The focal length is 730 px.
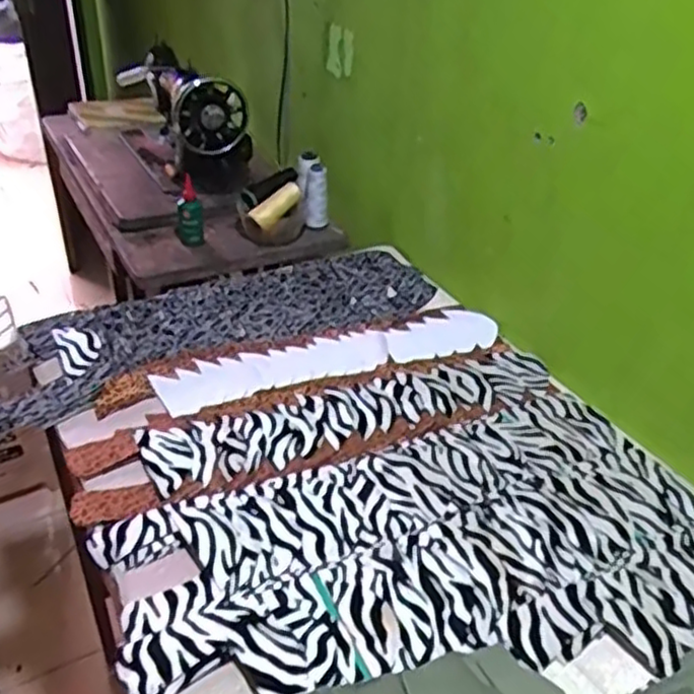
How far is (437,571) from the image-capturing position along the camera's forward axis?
2.303ft

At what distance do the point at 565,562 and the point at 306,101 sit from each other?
1.11 m

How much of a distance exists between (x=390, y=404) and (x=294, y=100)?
893 mm

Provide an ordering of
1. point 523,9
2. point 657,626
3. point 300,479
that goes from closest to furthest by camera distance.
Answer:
point 657,626
point 300,479
point 523,9

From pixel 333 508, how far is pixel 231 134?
35.88 inches

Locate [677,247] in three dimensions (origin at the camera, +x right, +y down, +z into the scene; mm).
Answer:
(343, -104, 757)

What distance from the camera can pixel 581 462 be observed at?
2.756 ft

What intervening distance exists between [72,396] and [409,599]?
0.50 metres

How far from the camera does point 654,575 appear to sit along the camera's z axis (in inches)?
27.78

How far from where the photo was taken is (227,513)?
757mm

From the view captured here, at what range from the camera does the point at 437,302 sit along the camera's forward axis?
45.34 inches

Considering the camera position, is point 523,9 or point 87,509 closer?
point 87,509

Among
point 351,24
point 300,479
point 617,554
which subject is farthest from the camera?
point 351,24

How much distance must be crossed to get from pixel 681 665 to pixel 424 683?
221 mm

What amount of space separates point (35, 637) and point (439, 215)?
3.894 feet

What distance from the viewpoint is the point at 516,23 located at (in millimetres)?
945

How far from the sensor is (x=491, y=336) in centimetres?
106.1

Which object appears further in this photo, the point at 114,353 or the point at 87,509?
the point at 114,353

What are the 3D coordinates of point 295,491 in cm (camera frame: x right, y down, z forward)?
(-5.5, 15.6, 78.9)

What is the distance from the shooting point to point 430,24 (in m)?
1.09

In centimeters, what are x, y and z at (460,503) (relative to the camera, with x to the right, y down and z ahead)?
(12.0, 16.7, 77.6)

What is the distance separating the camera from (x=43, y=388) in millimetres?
929

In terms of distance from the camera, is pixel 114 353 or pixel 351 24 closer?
pixel 114 353
